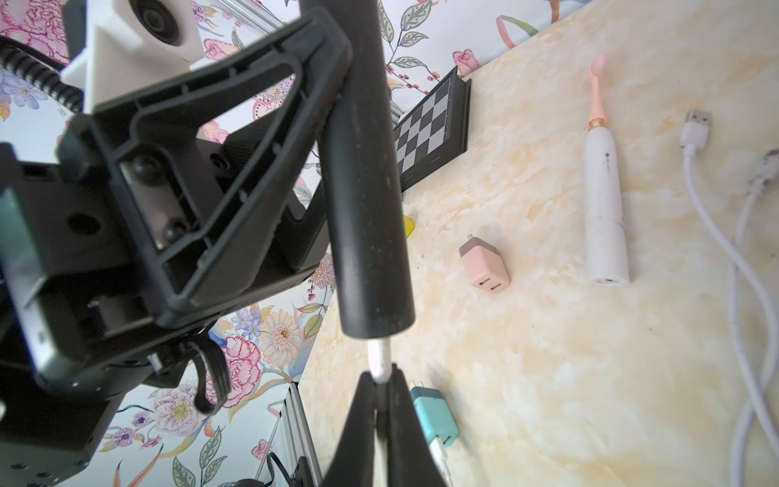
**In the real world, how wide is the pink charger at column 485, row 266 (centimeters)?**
about 3.9 centimeters

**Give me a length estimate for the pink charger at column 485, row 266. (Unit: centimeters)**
about 5.9 centimeters

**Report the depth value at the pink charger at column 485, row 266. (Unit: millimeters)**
about 268 millimeters

